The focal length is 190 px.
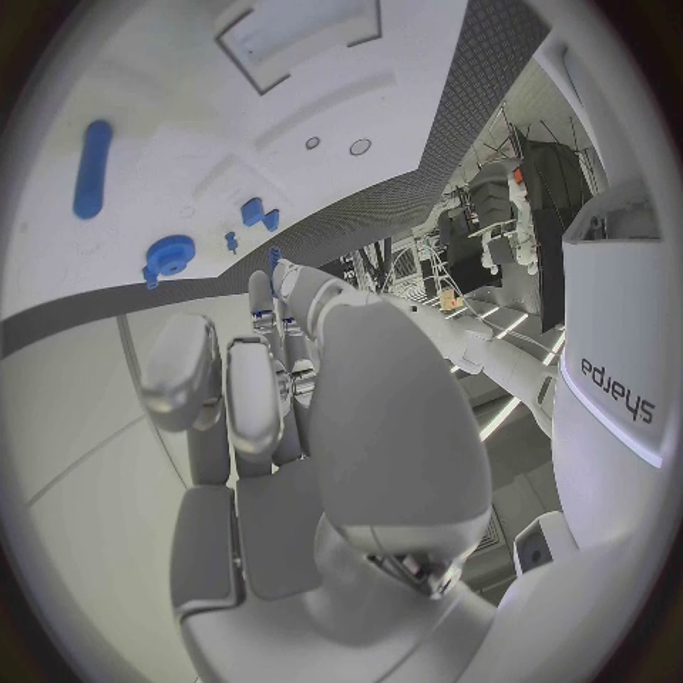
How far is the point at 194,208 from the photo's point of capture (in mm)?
133

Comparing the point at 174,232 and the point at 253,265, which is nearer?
the point at 174,232

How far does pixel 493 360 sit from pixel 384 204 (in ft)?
1.282

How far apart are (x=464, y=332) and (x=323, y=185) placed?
0.417 m

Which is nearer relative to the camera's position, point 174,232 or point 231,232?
point 174,232

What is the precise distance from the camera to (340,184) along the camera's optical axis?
0.680ft

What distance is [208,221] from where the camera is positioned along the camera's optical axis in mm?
161

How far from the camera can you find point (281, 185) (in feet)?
0.550

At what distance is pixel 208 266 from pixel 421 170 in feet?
1.170

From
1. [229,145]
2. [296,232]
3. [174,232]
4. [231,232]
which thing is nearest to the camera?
[229,145]

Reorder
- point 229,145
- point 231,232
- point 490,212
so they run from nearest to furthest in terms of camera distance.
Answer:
point 229,145
point 231,232
point 490,212

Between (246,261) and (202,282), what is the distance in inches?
3.82

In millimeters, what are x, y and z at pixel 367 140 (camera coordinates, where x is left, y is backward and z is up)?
(-30, -143, 154)

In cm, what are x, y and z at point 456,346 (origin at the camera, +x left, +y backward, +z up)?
(-29.3, -41.3, -1.2)

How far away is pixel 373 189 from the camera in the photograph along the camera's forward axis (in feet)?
0.844

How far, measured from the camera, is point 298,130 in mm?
110

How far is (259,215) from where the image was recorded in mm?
171

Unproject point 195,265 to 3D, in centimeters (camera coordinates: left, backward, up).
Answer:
(21.0, -23.0, 9.0)

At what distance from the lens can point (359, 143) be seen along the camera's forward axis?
0.471 feet

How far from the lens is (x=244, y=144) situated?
0.102m

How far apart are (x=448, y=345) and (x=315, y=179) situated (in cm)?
40.2

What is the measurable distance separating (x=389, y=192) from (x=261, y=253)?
0.246 metres

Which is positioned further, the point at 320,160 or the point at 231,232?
the point at 231,232
